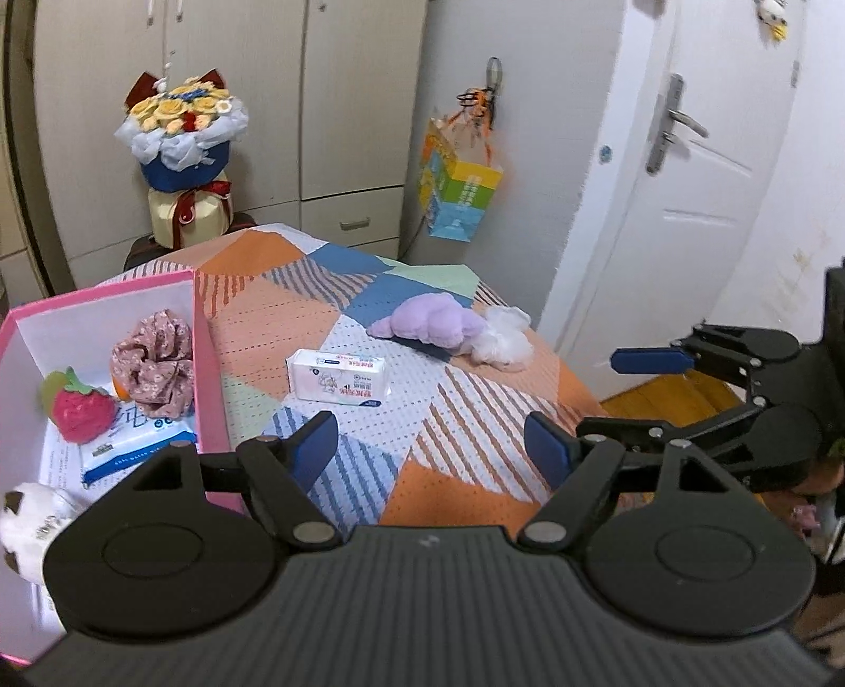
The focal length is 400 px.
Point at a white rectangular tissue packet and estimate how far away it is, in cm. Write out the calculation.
Pixel: (340, 378)
Opposite edges: (287, 373), (387, 382)
Size in pixels = √((387 − 287)² + (382 − 373)²) = 100 px
Real size ≈ 8.8 cm
Distance from the camera = focal length × real size ÷ size in pixels = 400 × 8.8 ÷ 100 = 35.2 cm
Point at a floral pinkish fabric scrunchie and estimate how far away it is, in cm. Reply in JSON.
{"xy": [153, 364], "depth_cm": 24.0}
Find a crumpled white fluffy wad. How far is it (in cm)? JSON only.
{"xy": [504, 338], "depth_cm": 39.3}
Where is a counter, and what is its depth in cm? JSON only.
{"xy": [465, 454], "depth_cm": 32.1}
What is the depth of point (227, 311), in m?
0.38
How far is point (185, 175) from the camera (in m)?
0.61
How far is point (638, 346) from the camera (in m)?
1.14
